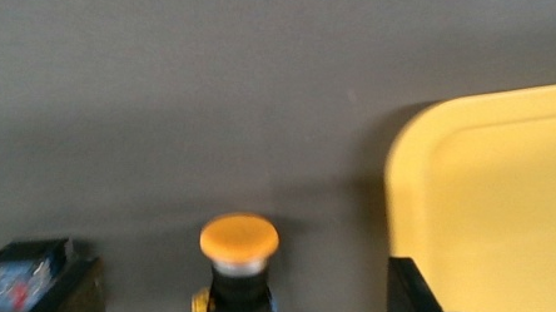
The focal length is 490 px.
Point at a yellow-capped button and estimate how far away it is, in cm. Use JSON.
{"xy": [241, 238], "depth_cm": 23.6}
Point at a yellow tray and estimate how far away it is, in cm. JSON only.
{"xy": [527, 194], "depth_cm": 25.2}
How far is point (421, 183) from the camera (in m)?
0.220
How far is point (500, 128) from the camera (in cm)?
24.5
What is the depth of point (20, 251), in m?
0.251
